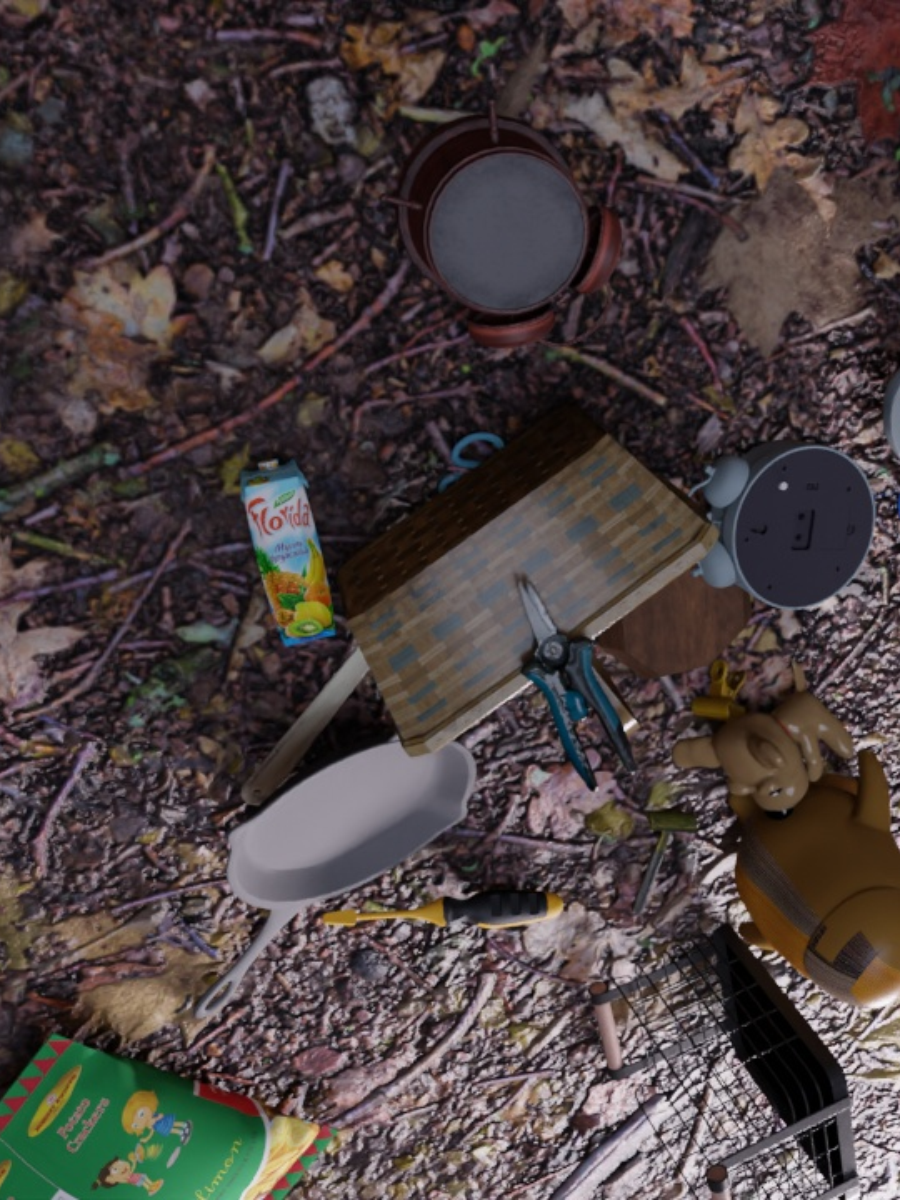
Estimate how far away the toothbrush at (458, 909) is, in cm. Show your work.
Opposite edges: (328, 912), (562, 911)
Real size across the line of sight ≈ 18.6 cm
Size in pixels = √((562 - 328)² + (912 - 911)²) = 234 px
Focal length ≈ 1530 px
Distance = focal length × real size / size in pixels = 1530 × 18.6 / 234 = 121.6 cm
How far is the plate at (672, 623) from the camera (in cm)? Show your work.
Opposite edges: (629, 670), (737, 588)
Real size across the line of sight ≈ 10.3 cm
Size in pixels = √((737 - 629)² + (670 - 588)²) = 136 px
Distance = focal length × real size / size in pixels = 1530 × 10.3 / 136 = 115.9 cm
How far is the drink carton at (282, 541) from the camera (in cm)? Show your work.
Opposite edges: (268, 461), (309, 642)
Real size across the line of sight ≈ 12.5 cm
Size in pixels = √((309 - 268)² + (642 - 461)²) = 186 px
Distance = focal length × real size / size in pixels = 1530 × 12.5 / 186 = 102.8 cm
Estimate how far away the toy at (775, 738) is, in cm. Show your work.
Opposite edges: (681, 768), (814, 695)
Real size across the line of sight ≈ 12.0 cm
Size in pixels = √((814 - 681)² + (768 - 695)²) = 152 px
Distance = focal length × real size / size in pixels = 1530 × 12.0 / 152 = 120.8 cm
